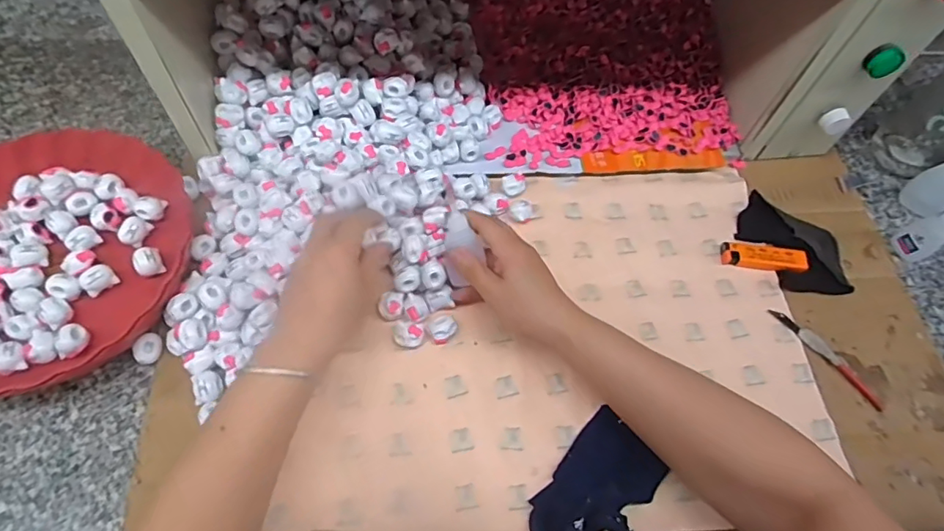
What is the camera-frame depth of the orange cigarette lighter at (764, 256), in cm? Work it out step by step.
Edges: (720, 253), (808, 261)
Actual size across the line of sight ≈ 8.9 cm
Size in pixels = √((808 − 720)² + (261 − 253)²) = 88 px
Focal length ≈ 530 px
Distance = focal length × actual size / size in pixels = 530 × 8.9 / 88 = 53.6 cm
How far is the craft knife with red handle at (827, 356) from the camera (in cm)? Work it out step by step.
Edges: (773, 310), (883, 409)
Actual size across the line of sight ≈ 13.7 cm
Size in pixels = √((883 − 773)² + (409 − 310)²) = 148 px
Distance = focal length × actual size / size in pixels = 530 × 13.7 / 148 = 49.1 cm
